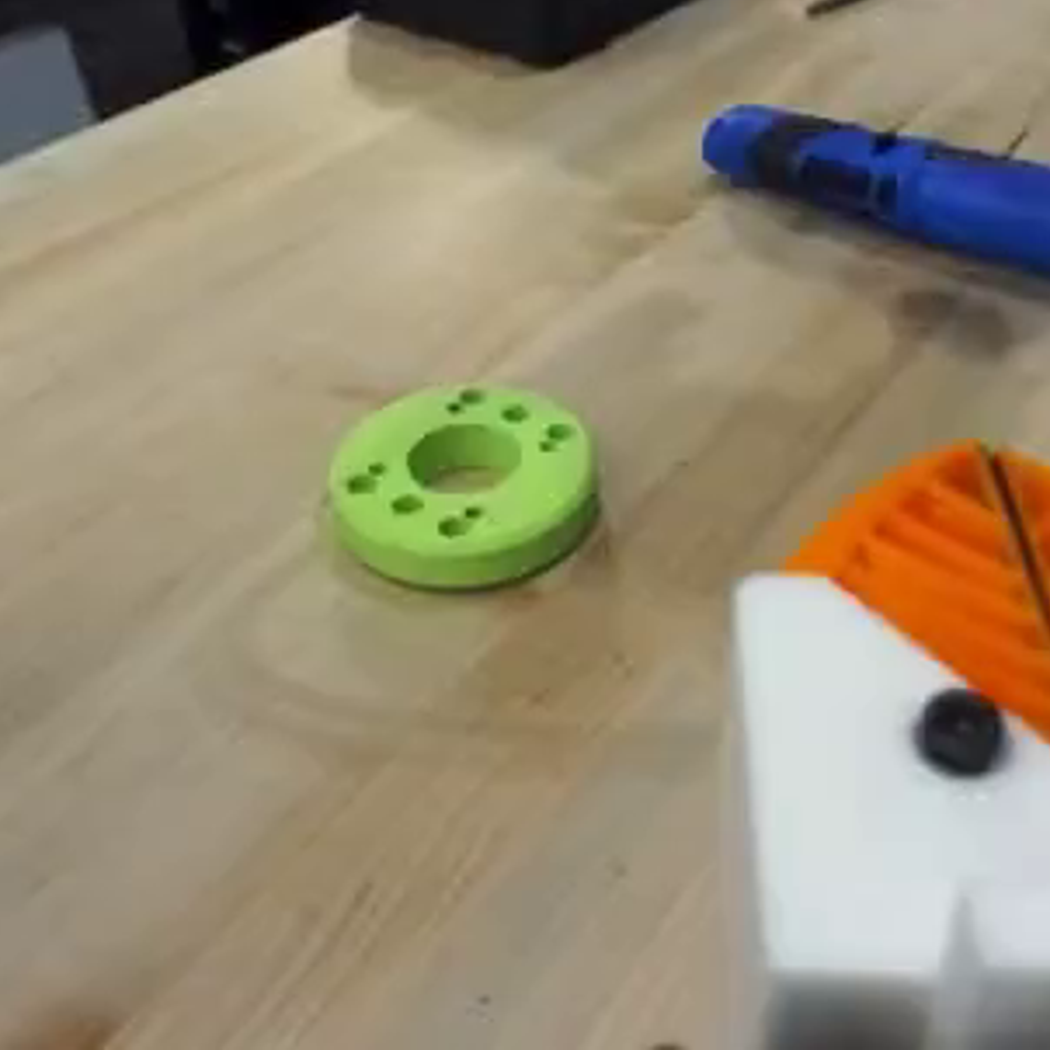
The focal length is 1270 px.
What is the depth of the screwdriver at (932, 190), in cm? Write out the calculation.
Physical size ≈ 4.5 cm
Endpoints: (920, 240), (945, 143)
Apparent size = sqrt((945 - 920)^2 + (240 - 143)^2) = 100 px
Distance = focal length * physical size / apparent size = 1270 * 4.5 / 100 = 57.1 cm
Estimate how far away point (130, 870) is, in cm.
32.1
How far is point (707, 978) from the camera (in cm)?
30.2
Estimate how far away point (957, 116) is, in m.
0.700
